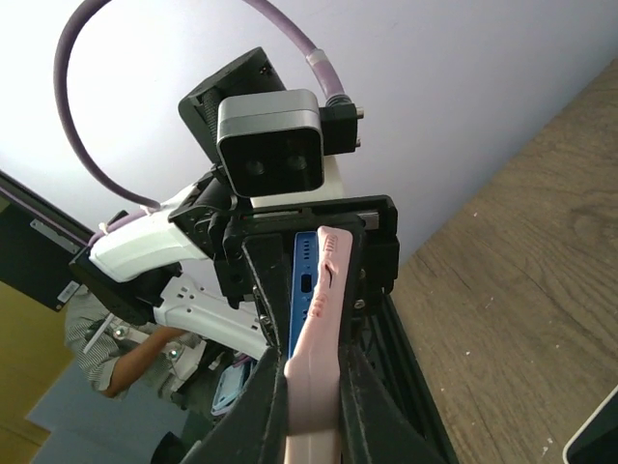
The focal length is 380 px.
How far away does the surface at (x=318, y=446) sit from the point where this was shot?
Approximately 7.8cm
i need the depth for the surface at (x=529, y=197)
Approximately 55.3cm
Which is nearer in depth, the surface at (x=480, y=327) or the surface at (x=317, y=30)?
The surface at (x=480, y=327)
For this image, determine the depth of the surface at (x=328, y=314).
Approximately 9.2cm
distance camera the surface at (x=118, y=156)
Approximately 69.8cm
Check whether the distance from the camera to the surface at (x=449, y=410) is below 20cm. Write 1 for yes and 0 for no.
0
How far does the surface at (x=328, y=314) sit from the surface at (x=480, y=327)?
Approximately 45.3cm
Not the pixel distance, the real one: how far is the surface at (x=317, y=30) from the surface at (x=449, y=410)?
Approximately 60.2cm
